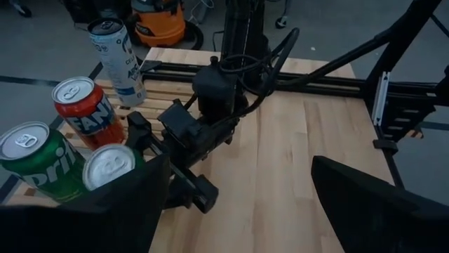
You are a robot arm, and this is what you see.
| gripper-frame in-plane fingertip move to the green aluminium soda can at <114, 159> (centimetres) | 13 left, 6 down |
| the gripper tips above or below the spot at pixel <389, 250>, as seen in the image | above |
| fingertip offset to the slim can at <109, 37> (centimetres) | 19 left, 7 up, 28 forward |
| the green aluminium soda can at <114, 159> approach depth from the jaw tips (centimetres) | 12 |
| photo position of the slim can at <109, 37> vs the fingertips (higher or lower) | higher |
